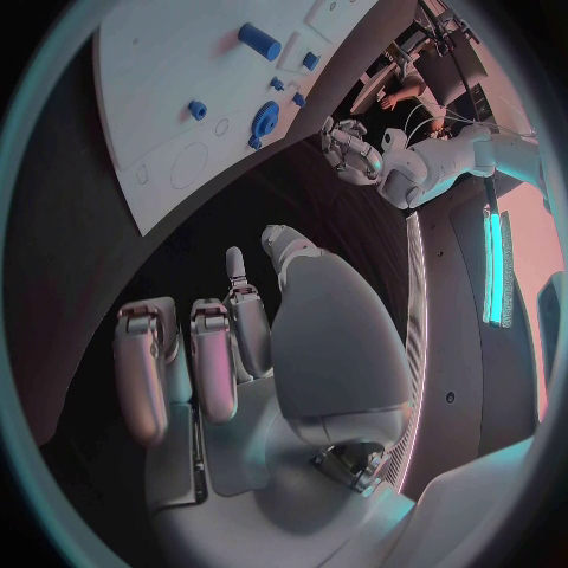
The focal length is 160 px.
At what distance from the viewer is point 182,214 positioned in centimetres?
26.4

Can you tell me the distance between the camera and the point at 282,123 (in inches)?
11.88

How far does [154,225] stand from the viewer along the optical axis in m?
0.188

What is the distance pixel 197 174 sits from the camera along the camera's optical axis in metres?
0.206

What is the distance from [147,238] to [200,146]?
14.3 cm

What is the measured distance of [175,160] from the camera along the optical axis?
0.147 meters

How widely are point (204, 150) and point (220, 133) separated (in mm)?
32

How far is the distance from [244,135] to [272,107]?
6.4cm

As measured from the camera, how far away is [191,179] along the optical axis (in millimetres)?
201

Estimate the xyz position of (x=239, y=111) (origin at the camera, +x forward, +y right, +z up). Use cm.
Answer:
(17.5, -5.9, 20.0)

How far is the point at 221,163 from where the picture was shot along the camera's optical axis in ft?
0.798

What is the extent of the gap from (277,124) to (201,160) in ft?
0.678

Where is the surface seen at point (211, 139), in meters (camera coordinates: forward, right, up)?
(0.174, -0.096, 0.161)

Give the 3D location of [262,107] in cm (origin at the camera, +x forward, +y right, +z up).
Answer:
(20.2, -3.0, 23.6)

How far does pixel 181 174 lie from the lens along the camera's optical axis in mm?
175

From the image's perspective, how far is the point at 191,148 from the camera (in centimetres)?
15.6
